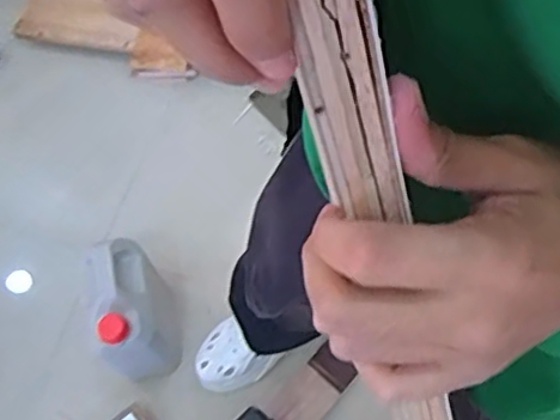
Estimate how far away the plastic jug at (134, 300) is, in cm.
121.3
